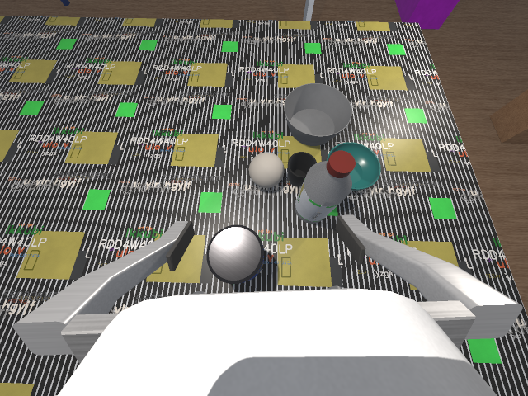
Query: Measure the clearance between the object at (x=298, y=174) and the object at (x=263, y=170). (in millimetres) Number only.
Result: 5
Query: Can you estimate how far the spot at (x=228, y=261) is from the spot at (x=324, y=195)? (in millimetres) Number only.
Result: 149
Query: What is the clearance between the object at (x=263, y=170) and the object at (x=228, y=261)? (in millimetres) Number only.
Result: 94
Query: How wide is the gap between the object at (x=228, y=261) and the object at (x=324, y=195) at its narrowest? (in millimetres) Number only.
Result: 91
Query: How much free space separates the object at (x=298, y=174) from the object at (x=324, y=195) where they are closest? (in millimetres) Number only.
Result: 9
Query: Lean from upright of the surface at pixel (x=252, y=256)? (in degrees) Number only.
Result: 90
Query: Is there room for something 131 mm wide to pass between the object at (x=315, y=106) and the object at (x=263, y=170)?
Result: nope
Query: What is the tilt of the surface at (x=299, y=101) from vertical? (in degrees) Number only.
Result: 18
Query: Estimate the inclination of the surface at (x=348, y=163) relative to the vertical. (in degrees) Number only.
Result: 90
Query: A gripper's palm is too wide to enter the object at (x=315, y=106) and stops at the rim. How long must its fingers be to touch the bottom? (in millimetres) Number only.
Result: 53
